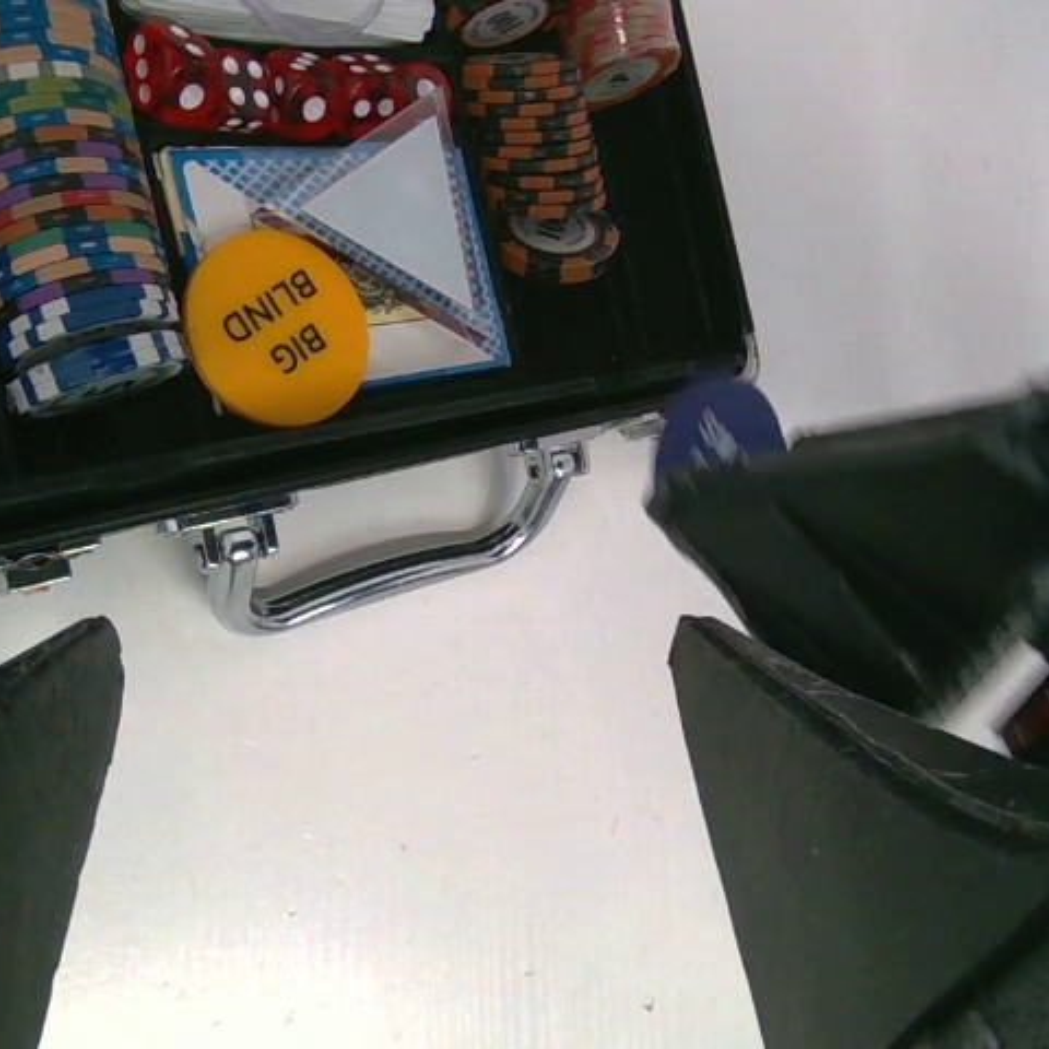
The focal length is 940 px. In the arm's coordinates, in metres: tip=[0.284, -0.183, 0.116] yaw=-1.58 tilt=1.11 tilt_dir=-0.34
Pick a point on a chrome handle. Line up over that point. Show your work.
Chrome handle: at (237, 540)
Going straight down, the gripper lands at: (166, 645)
Gap right in the image ~ 0.006 m
Gap up in the image ~ 0.025 m
Image right, in the arm's axes = (cos(yaw), sin(yaw)) = (cos(-1.58), sin(-1.58)) = (-0.009, -1.000)
Image up, in the arm's axes = (-sin(yaw), cos(yaw)) = (1.000, -0.009)
Move = gap right * image right + gap up * image up = 0.006 * (-0.009, -1.000) + 0.025 * (1.000, -0.009) = (0.025, -0.006) m
New position = tip + move = (0.284, -0.183) + (0.025, -0.006) = (0.309, -0.189) m
Distance to move = sqrt(0.025**2 + (-0.006)**2) = 0.026 m
Already lined up (within 0.02 m)? 0.026 >= 0.02, so no
